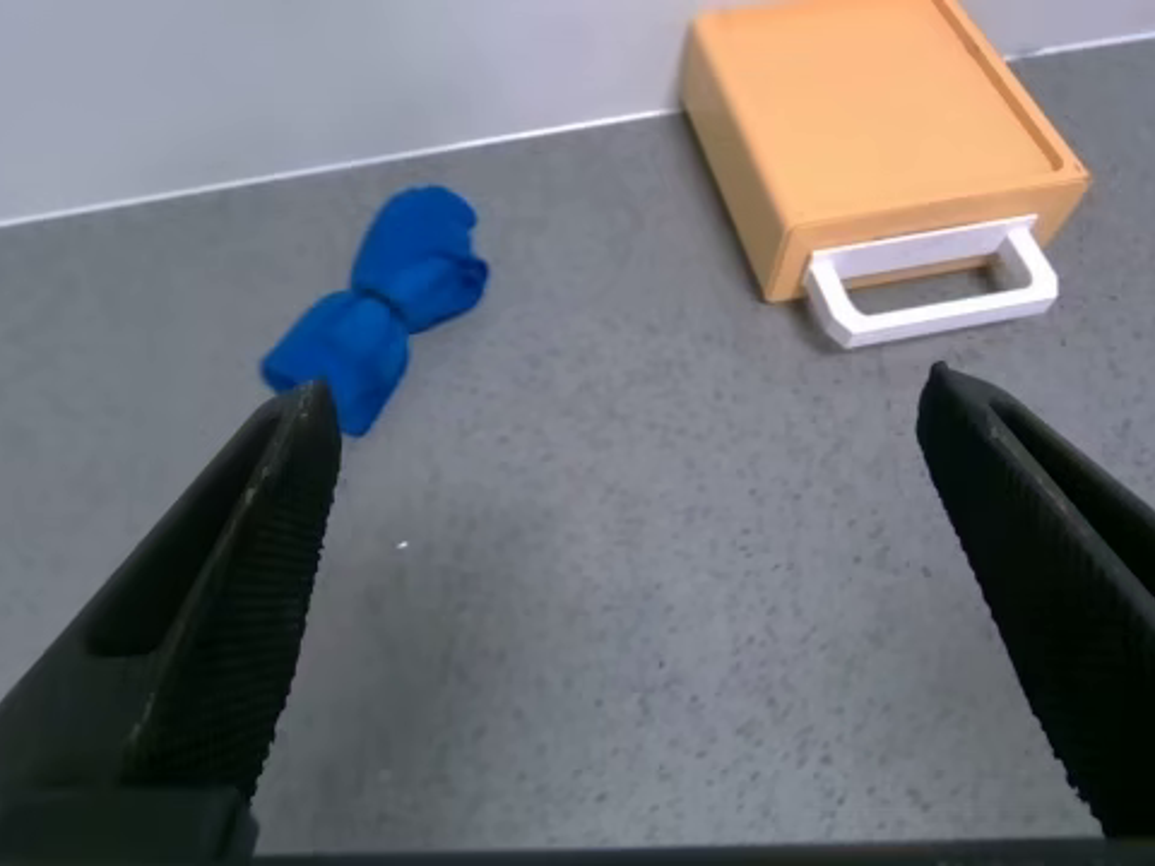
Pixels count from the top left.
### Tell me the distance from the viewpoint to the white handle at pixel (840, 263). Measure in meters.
approximately 0.486 meters

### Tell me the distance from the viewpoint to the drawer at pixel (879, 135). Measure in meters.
approximately 0.500 meters

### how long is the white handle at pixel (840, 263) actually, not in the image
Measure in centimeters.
approximately 15.0 centimeters

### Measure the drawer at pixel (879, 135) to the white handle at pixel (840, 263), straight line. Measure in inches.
approximately 3.6 inches

